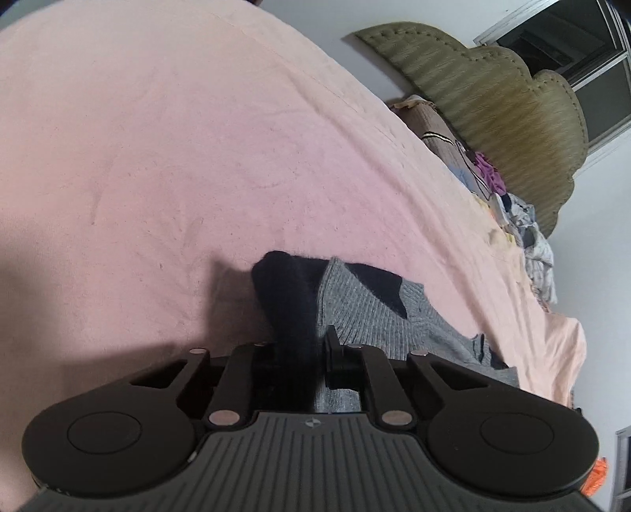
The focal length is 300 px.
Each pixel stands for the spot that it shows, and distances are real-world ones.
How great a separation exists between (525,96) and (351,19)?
921mm

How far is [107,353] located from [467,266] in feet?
1.418

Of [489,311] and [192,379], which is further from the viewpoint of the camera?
[489,311]

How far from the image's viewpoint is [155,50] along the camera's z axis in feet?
0.583

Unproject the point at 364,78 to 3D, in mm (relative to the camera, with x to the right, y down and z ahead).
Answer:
(247, -840, 1129)

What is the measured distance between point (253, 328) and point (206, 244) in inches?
1.98

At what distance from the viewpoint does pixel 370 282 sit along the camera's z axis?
0.212m

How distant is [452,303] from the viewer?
31.5 centimetres

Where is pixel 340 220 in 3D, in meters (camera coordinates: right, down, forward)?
(0.025, -0.035, 0.233)

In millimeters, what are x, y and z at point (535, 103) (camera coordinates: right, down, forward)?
(1148, -818, 995)

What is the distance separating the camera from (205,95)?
0.631ft

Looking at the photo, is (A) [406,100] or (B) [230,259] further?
(A) [406,100]

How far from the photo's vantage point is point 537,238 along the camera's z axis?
1.107 metres

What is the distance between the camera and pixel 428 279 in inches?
11.48

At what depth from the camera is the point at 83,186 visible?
0.112m

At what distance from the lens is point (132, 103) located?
5.81 inches

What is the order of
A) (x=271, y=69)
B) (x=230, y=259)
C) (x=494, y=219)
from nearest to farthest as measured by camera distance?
(x=230, y=259)
(x=271, y=69)
(x=494, y=219)

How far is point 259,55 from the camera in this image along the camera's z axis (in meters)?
0.271

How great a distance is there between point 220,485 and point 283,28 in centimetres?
52.5

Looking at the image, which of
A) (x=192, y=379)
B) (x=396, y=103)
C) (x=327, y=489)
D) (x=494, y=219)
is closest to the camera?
(x=327, y=489)

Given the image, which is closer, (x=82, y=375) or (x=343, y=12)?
(x=82, y=375)

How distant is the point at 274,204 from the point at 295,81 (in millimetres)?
194

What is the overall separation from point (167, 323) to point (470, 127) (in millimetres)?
1581
